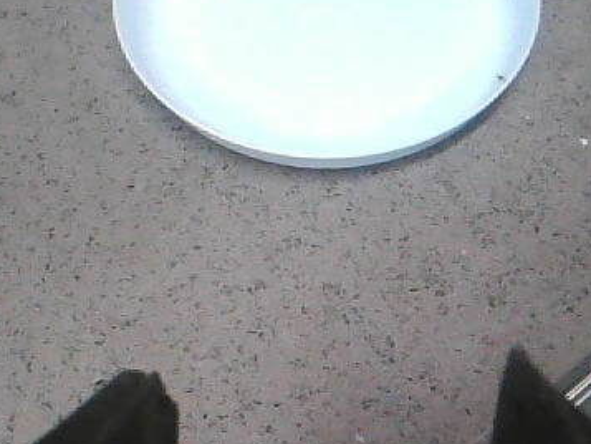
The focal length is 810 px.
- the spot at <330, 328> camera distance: 29.5cm
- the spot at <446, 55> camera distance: 35.7cm
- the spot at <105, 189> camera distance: 33.1cm
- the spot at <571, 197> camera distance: 32.0cm
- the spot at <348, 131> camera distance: 33.7cm
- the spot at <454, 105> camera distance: 33.8cm
